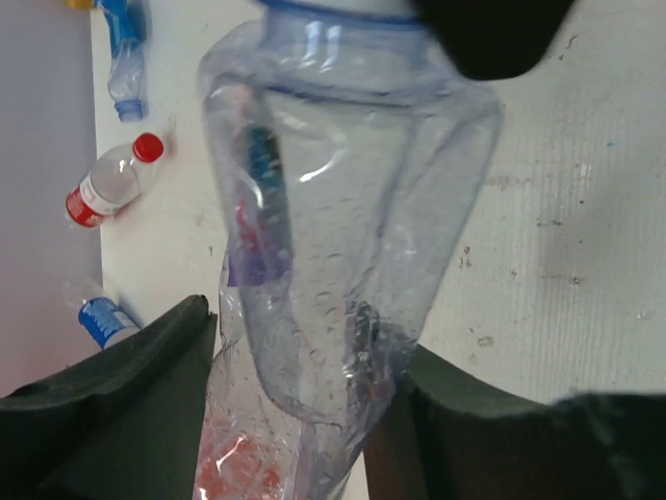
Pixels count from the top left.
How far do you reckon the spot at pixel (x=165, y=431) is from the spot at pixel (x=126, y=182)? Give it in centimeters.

It comes to 52.1 cm.

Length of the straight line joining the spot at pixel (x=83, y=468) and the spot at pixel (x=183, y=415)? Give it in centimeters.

5.1 cm or so.

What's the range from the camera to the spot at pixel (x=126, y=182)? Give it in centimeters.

The spot at pixel (x=126, y=182) sits about 54.6 cm away.

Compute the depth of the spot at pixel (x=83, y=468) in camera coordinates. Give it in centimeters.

5.8 cm or so.

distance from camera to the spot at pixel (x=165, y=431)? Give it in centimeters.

Somewhere near 9.2 cm.

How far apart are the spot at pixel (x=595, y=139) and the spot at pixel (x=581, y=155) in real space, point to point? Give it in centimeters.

Close to 1.1 cm.

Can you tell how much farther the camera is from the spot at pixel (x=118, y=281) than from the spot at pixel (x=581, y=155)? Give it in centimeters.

Approximately 37.3 cm.

